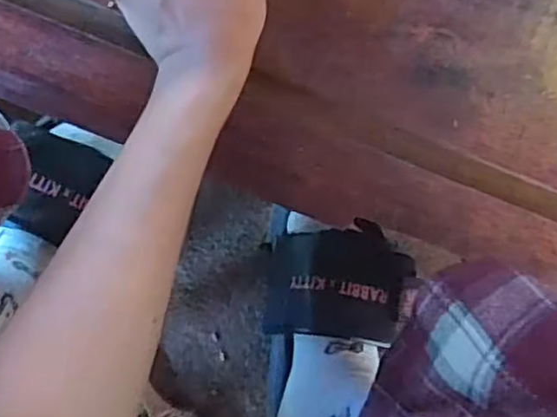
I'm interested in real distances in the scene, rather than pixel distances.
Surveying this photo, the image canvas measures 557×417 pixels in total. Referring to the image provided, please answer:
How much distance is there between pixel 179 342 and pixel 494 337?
1.056ft

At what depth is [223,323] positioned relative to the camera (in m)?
0.593

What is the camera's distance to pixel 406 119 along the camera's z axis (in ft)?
1.345

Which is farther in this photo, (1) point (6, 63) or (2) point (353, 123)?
(2) point (353, 123)

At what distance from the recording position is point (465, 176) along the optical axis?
0.418 meters

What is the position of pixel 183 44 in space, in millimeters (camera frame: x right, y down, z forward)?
(-53, -91, 346)

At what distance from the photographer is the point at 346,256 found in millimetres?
529

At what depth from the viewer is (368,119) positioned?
409 mm

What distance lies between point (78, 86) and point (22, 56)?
0.037 m

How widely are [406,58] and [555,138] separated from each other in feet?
0.352

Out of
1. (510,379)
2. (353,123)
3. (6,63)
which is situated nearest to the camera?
(510,379)

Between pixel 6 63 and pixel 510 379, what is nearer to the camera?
pixel 510 379

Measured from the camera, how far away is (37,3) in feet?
1.226

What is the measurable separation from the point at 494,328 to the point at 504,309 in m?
0.011

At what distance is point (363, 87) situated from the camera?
0.406 meters

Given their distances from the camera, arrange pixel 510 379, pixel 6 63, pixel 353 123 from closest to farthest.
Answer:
pixel 510 379 < pixel 6 63 < pixel 353 123

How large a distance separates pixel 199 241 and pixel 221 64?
0.866ft

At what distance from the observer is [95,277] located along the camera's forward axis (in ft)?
0.956

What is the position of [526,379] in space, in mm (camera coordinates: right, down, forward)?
(115, 79, 317)

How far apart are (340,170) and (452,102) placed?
0.082 m

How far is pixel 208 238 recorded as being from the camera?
0.580 meters

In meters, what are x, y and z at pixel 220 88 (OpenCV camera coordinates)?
(-0.032, -0.065, 0.343)
